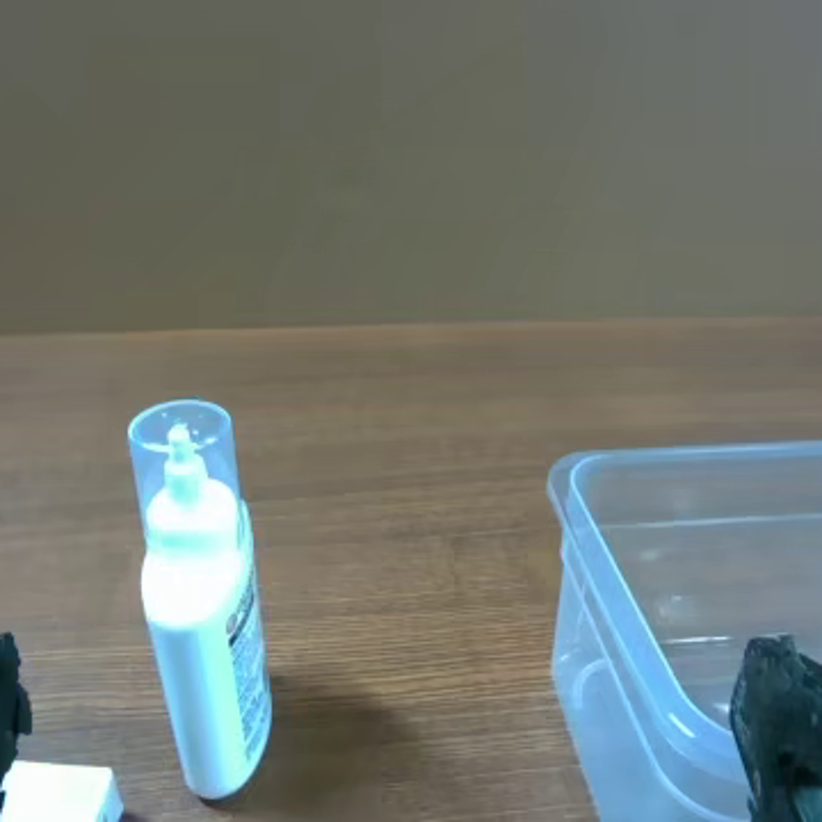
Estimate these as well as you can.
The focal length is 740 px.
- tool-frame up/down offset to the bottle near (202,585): 6.0 centimeters down.
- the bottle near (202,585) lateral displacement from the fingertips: 4.9 centimeters to the left.
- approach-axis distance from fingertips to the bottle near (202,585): 9.2 centimeters.
